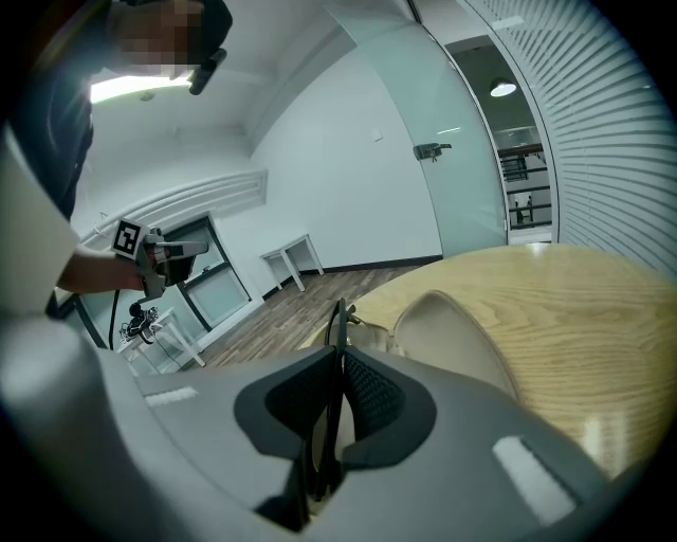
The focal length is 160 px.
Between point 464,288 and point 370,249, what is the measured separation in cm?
183.2

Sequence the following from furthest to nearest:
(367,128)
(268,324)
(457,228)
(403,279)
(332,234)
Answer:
(332,234)
(268,324)
(367,128)
(457,228)
(403,279)

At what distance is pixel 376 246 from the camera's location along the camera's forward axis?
1.93 metres

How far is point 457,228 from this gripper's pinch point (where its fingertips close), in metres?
1.01

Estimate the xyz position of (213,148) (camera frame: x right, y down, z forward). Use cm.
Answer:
(-213.6, -199.7, 185.0)

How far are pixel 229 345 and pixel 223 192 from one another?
2.34 metres

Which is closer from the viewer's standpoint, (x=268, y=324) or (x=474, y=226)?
(x=474, y=226)

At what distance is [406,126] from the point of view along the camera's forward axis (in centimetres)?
58.8

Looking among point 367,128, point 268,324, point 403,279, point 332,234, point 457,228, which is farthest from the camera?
point 332,234

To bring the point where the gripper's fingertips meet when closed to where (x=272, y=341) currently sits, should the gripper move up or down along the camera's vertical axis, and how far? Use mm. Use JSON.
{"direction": "down", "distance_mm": 706}

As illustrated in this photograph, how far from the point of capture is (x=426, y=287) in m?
0.23

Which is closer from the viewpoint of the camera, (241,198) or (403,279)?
(403,279)

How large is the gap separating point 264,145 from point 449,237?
2839 millimetres

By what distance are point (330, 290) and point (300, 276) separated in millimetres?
1211

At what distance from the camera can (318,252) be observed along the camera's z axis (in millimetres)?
2552

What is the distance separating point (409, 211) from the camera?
58.92 inches

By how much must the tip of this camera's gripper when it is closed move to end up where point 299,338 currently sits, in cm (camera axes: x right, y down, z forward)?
(-37.8, 60.2, 128.9)

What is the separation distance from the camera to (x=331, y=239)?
227.7cm

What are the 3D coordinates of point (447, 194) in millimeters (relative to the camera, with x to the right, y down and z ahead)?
(571, -395, 714)

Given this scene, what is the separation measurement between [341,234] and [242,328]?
1929 millimetres

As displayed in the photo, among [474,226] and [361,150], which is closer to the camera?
[474,226]

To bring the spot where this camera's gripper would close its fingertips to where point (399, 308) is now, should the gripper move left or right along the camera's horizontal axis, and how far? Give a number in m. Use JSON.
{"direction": "right", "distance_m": 0.091}

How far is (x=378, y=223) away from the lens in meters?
1.77

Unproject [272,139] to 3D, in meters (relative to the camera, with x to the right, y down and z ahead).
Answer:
(-1.033, -1.943, 1.903)

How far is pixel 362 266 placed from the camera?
219.4cm

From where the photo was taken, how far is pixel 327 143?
156.4 cm

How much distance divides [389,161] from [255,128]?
98.12 inches
